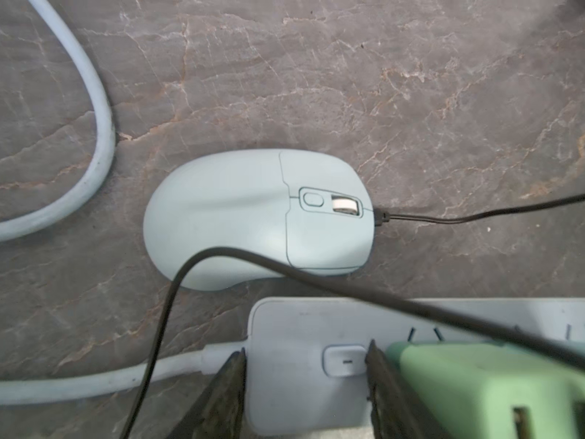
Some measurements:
Operator: Should the gripper move right or left so that it ends up closer to the wireless mouse at <256, 216>?
Robot: left
Operator: Which way does the blue-grey power strip at <290, 379> have to go in the picture to reach the wireless mouse at <256, 216>? Up or down?
Robot: up
